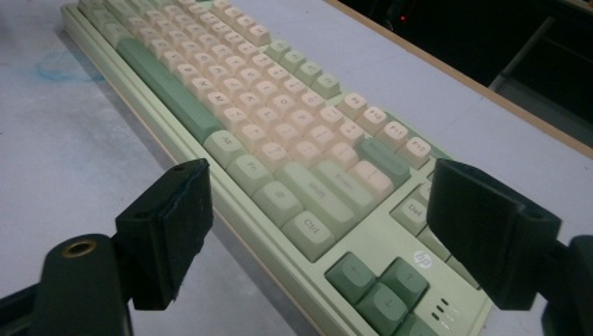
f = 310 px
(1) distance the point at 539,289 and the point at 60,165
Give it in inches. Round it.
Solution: 9
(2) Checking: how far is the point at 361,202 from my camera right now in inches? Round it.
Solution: 7
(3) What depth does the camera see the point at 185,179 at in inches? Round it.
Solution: 3
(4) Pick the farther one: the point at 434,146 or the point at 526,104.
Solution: point at 526,104
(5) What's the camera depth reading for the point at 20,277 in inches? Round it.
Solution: 5
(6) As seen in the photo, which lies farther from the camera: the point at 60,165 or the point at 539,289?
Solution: point at 60,165
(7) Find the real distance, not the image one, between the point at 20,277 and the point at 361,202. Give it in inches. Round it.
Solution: 6
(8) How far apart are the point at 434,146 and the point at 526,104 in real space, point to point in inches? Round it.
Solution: 61
